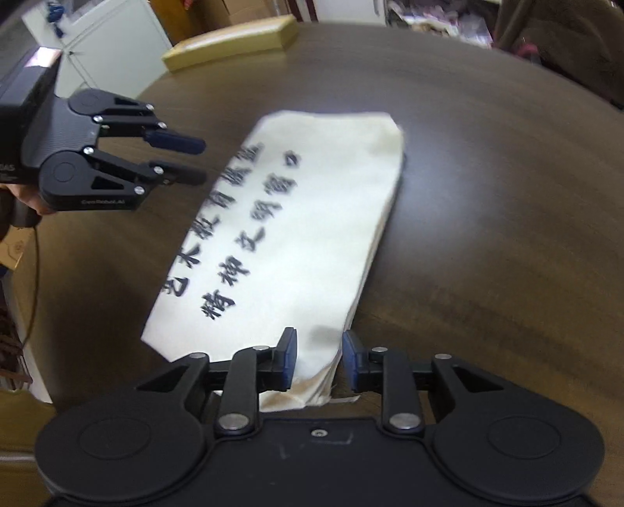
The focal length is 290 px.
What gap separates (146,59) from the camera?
3.413 ft

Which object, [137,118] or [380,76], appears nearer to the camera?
[137,118]

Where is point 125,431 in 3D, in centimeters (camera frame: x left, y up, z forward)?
(3.9, -3.3, 4.3)

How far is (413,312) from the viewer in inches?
7.85

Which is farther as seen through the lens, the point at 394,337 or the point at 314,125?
the point at 314,125

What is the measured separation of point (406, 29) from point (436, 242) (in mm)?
479

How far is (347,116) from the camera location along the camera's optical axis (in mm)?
285

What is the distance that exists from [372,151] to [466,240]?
0.118 meters

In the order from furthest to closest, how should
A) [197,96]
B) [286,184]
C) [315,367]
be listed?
1. [197,96]
2. [286,184]
3. [315,367]

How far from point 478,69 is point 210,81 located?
444mm

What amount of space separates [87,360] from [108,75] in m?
1.494

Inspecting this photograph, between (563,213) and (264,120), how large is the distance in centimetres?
33.8

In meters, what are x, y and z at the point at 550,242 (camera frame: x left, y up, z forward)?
(-0.203, 0.023, 0.197)

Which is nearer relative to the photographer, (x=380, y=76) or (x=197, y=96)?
(x=380, y=76)

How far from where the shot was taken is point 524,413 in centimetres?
4.9

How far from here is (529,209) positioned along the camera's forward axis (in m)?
0.214

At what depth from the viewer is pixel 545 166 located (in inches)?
9.00

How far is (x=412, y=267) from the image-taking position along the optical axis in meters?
0.214

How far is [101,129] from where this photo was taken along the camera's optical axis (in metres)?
0.172

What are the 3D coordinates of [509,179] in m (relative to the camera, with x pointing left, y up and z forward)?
(-0.184, 0.085, 0.230)

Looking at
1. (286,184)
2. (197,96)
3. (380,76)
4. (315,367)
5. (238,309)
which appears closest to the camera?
(315,367)

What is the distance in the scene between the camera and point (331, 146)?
0.882ft

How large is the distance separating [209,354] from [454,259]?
0.202 meters
